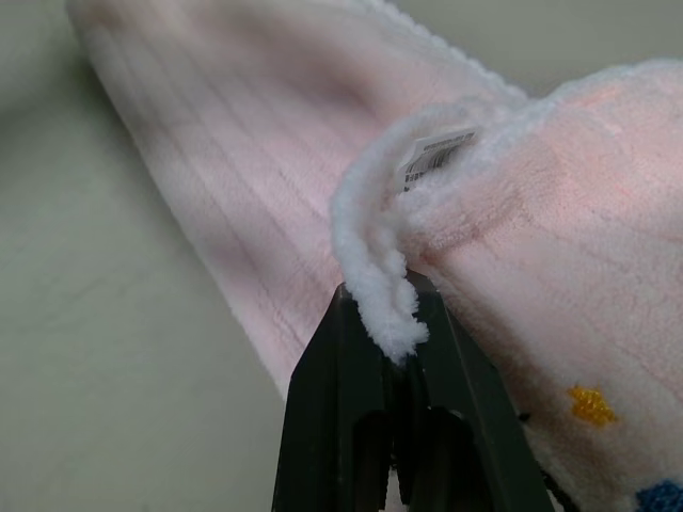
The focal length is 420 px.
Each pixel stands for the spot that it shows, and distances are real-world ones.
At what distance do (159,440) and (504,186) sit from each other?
108 mm

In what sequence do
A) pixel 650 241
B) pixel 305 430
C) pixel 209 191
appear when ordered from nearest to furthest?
pixel 305 430 < pixel 650 241 < pixel 209 191

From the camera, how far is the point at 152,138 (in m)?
0.15

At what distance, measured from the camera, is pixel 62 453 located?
11.7cm

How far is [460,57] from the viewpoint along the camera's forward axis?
144mm

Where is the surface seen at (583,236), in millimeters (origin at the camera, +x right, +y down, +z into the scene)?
(54, -4, 92)

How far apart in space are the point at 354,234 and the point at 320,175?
34 mm

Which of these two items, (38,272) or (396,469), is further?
(38,272)

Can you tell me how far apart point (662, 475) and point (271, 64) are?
15.7cm

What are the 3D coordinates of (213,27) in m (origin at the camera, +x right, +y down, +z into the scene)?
(-0.051, -0.094, 0.175)

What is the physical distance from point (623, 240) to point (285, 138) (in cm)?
9.2

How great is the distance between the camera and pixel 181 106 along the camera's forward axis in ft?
0.49

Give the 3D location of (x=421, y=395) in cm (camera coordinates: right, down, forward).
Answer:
(1.2, 2.0, 6.0)

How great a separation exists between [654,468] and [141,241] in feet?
0.47

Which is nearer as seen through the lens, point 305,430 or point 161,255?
point 305,430

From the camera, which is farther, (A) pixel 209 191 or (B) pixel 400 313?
(A) pixel 209 191

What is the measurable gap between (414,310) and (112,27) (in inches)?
7.66

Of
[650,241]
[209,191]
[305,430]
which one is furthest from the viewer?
[209,191]

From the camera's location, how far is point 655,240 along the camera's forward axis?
0.09 m

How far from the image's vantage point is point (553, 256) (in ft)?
0.30

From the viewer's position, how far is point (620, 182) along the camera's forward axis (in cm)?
9.5

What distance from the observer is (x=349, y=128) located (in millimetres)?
128

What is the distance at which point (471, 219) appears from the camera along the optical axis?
0.10m
